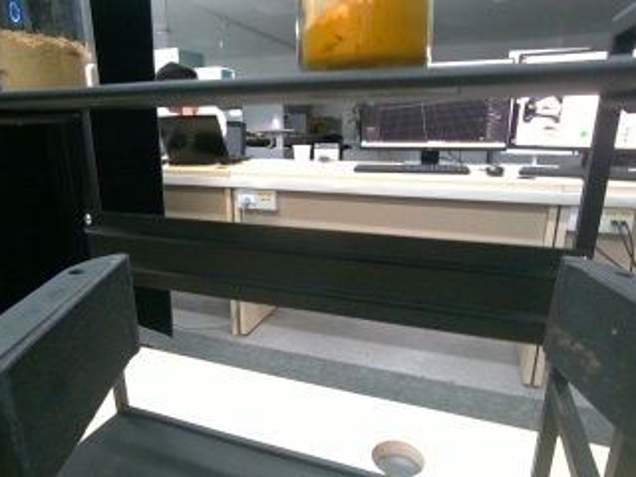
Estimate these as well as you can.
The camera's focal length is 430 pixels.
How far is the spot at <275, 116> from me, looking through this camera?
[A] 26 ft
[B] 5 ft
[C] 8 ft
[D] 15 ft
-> D
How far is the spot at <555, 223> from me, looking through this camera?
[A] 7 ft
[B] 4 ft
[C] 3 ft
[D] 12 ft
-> B
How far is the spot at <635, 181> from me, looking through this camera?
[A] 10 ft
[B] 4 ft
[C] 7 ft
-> B
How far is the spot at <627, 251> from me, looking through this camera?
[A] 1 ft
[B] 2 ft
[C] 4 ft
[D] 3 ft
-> C
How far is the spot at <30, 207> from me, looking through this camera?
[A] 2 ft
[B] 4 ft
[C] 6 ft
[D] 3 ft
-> B
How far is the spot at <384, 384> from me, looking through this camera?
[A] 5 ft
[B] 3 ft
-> A
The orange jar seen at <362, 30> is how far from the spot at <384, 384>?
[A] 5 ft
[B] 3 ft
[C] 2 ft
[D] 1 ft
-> A
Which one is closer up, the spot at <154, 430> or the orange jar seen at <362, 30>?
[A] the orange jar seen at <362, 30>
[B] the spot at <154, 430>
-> A
